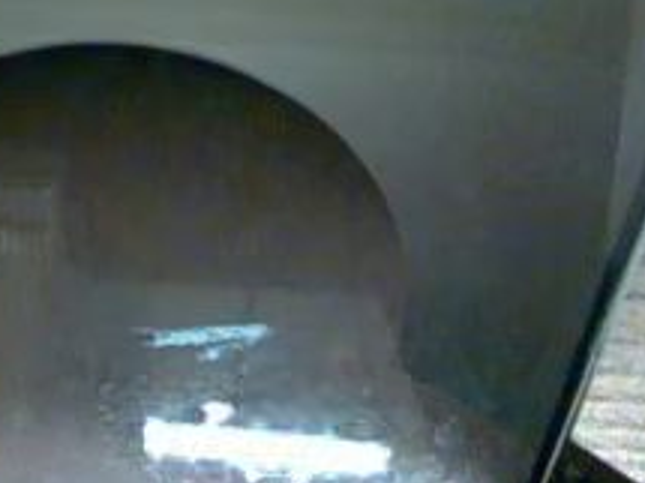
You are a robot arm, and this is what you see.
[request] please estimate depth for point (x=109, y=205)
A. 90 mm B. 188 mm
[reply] A.
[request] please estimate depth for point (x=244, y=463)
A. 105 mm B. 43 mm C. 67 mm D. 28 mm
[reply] A.
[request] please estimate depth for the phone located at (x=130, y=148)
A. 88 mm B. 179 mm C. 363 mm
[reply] A.
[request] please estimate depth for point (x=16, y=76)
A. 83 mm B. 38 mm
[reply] A.
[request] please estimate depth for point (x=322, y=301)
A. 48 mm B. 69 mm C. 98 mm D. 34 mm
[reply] C.
